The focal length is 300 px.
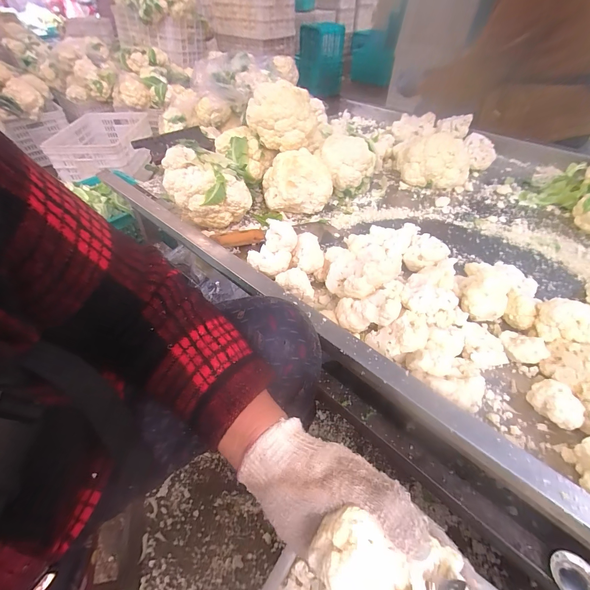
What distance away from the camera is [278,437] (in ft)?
0.822

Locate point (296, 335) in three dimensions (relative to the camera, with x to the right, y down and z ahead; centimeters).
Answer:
(0.2, 4.8, 35.8)

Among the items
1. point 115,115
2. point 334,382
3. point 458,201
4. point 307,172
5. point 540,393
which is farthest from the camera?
point 115,115

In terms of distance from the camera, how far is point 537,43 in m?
0.845

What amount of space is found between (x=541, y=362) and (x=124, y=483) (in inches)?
23.12

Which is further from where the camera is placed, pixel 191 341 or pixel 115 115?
pixel 115 115

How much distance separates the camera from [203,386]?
0.272 meters

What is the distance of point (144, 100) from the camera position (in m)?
1.654

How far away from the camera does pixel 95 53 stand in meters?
1.826

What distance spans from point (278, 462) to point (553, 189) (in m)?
0.989

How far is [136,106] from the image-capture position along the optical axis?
5.506 ft

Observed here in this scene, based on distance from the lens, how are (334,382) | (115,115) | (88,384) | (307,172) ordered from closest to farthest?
(88,384), (334,382), (307,172), (115,115)

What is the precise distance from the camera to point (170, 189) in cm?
61.9

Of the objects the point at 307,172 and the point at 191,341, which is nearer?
the point at 191,341

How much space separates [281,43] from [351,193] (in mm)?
1822

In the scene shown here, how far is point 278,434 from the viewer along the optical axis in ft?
0.827

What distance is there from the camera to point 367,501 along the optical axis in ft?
0.652

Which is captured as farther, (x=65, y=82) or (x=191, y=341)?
(x=65, y=82)

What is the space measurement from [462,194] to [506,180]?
0.183m

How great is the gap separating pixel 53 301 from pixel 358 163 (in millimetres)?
705

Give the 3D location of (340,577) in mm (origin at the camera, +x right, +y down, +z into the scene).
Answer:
(28, 174, 184)

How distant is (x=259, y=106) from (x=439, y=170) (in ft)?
1.561

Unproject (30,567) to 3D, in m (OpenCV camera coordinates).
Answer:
(-0.163, 0.168, 0.185)
